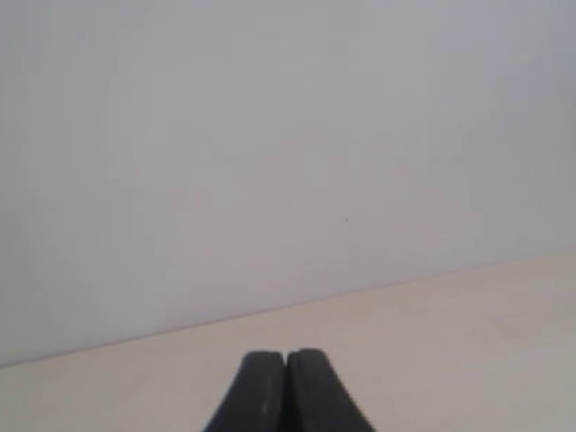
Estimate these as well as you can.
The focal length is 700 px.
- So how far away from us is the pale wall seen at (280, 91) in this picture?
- 55.9 cm
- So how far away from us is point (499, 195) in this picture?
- 63.0 cm
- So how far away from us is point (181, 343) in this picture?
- 64.6 cm
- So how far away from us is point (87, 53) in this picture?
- 52.6 cm
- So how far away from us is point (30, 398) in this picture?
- 60.7 cm
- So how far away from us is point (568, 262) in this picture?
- 66.4 cm
